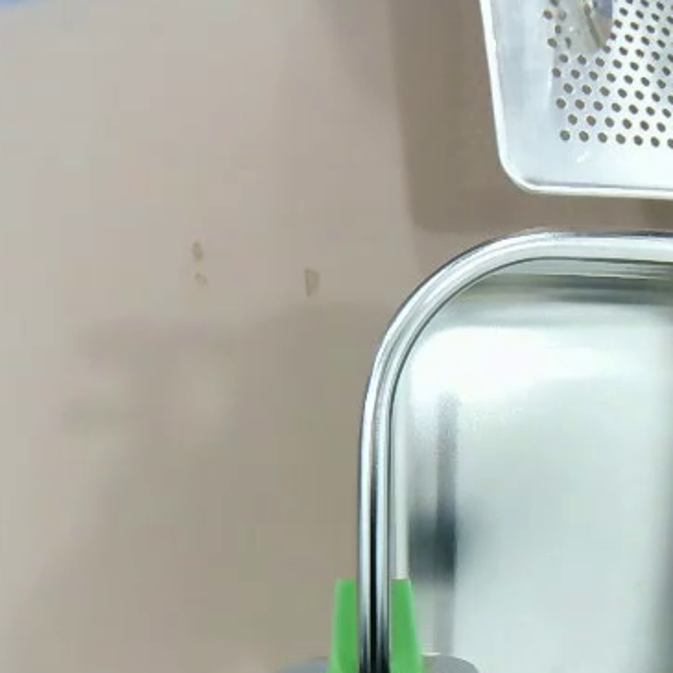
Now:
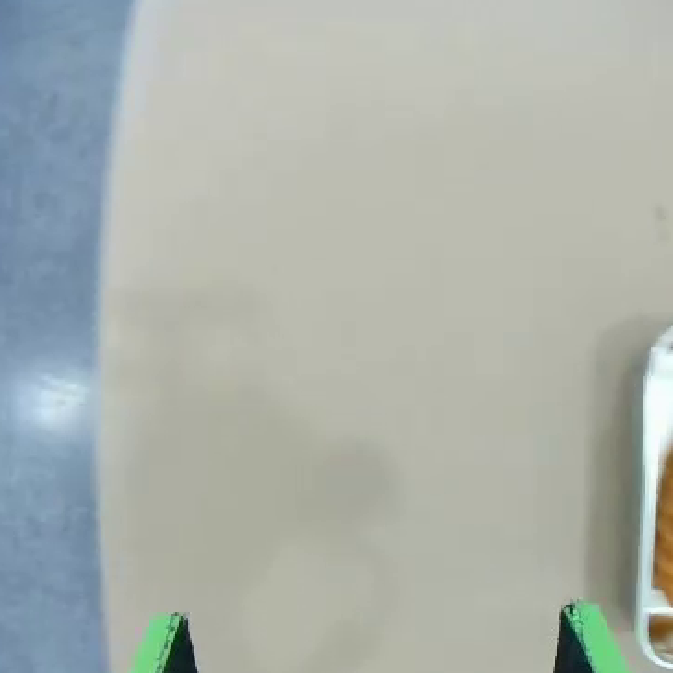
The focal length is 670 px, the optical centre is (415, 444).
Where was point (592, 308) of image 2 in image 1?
[122, 382]
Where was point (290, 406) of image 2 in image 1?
out of view
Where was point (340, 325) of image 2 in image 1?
out of view
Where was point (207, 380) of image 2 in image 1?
out of view
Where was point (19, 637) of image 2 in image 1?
out of view
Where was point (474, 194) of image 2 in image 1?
out of view
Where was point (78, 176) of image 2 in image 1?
out of view
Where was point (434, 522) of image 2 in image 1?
[13, 630]
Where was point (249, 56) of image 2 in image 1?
out of view
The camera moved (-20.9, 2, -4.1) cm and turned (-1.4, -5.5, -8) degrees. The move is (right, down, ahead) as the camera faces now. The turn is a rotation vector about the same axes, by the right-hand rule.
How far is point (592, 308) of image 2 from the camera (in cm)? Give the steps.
In image 1: (122, 382)
Lens distortion: too large to triangulate
Estimated depth ≈ 36.4 cm
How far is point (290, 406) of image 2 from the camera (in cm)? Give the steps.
In image 1: out of view, so can't triangulate
Estimated depth ≈ 36.1 cm
